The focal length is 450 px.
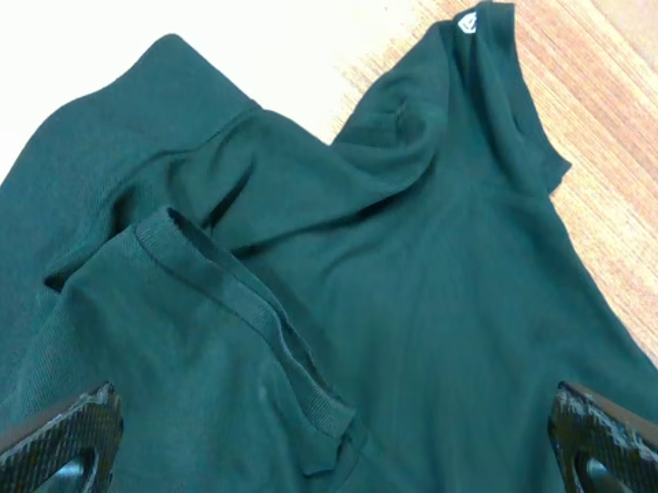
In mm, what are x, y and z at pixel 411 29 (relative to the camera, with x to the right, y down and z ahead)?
(60, -155, 316)

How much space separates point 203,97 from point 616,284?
1.006ft

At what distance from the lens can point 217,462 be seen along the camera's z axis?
202mm

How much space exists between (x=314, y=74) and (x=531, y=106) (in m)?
0.17

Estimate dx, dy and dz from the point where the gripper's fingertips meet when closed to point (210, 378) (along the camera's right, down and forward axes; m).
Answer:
(-0.055, 0.026, 0.109)

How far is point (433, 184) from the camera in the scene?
0.29m

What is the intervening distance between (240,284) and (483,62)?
0.22 meters

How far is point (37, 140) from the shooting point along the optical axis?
0.21m

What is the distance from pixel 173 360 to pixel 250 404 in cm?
4.3

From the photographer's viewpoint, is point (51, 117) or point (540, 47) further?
point (540, 47)

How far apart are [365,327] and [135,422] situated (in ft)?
0.41

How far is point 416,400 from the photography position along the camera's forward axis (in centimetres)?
25.2

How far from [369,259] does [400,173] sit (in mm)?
53

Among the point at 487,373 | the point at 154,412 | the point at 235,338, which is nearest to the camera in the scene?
the point at 154,412

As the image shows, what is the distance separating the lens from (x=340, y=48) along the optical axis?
0.965 ft

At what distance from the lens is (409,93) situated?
262mm

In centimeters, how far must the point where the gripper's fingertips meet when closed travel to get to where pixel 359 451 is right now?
16.0

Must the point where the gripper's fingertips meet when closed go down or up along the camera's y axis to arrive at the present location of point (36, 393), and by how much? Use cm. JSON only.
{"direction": "down", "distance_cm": 1.9}

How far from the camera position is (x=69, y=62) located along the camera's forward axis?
0.790ft

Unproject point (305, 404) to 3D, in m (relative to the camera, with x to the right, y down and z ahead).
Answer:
(-0.011, 0.076, 0.213)

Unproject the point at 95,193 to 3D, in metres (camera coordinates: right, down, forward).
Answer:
(-0.104, -0.024, 0.201)

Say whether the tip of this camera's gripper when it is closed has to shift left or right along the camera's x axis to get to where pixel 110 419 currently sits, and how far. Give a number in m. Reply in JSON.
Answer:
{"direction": "left", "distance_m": 0.047}

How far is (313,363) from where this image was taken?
0.22 metres

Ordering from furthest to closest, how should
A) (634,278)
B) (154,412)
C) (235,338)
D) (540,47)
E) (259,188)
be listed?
1. (540,47)
2. (634,278)
3. (259,188)
4. (235,338)
5. (154,412)

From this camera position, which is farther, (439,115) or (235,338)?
(439,115)

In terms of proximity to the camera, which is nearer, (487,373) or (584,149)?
(487,373)

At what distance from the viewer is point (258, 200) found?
0.24m
